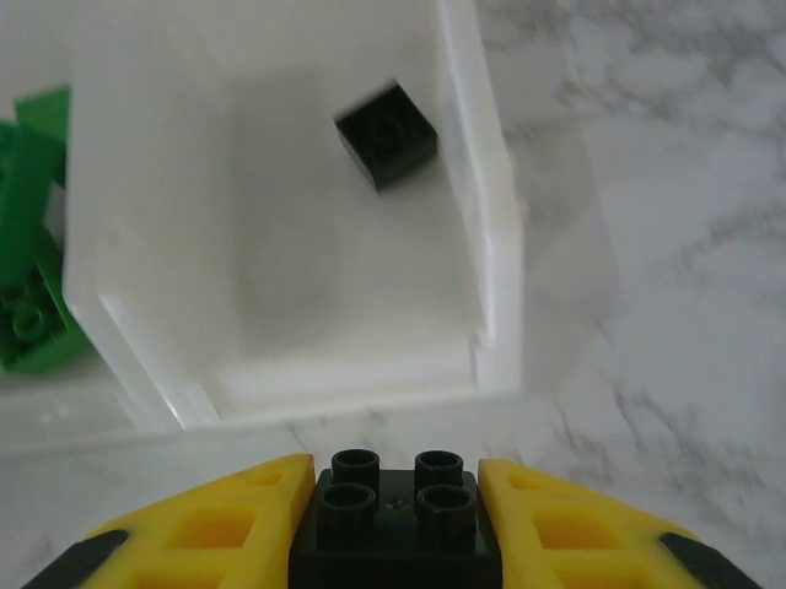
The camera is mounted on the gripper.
Query: If the photo is flipped horizontally, on which side of the small black lego at (388, 138) would the green lego at (31, 156) appear: right or left?
Result: Right
Query: After a left-right flip of the image, is the small black lego at (388, 138) to the right or left of the green lego at (31, 156)?
Result: Left
